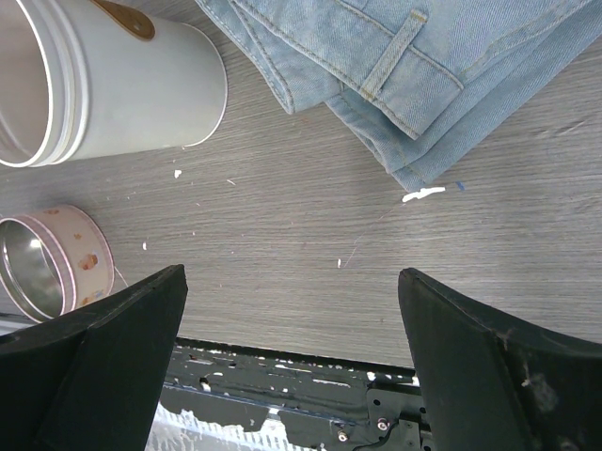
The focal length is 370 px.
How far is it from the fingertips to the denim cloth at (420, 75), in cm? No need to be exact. 15 cm
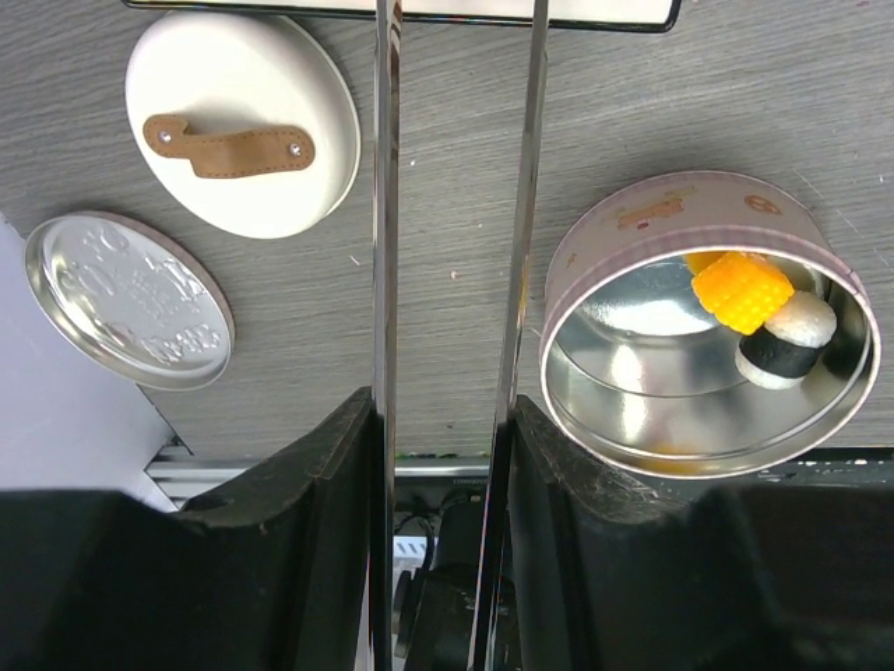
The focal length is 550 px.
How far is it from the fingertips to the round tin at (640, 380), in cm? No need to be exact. 20 cm
